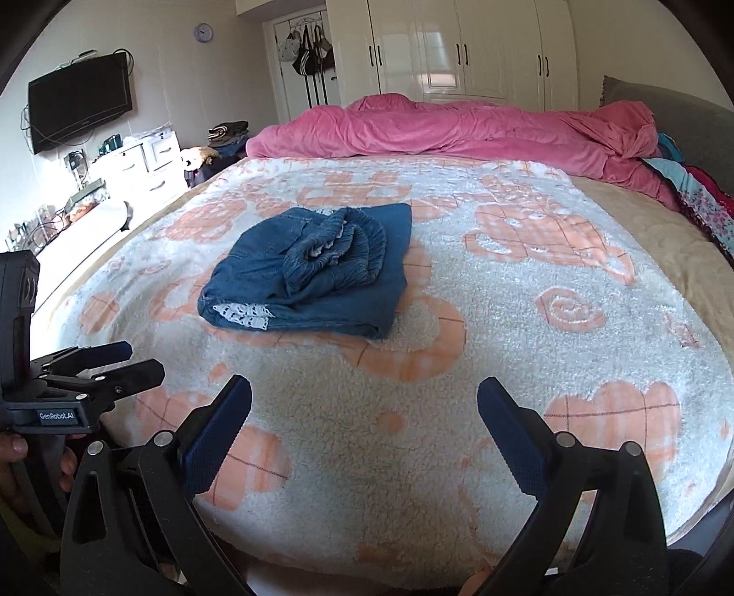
i need the depth for the point at x=306, y=508
[A] 0.190m [B] 0.086m [C] 0.128m
C
Where along the depth axis is the point at x=477, y=283, counting from the camera?
[A] 0.560m [B] 0.263m
B
Find the depth of the point at x=269, y=114.
[A] 2.715m [B] 1.871m [C] 3.940m [D] 1.290m
A
When you look at this photo, can you tell me which of the two, the point at x=431, y=403 or the point at x=517, y=458, is positioned farther away from the camera that took it?
[A] the point at x=431, y=403 [B] the point at x=517, y=458
A
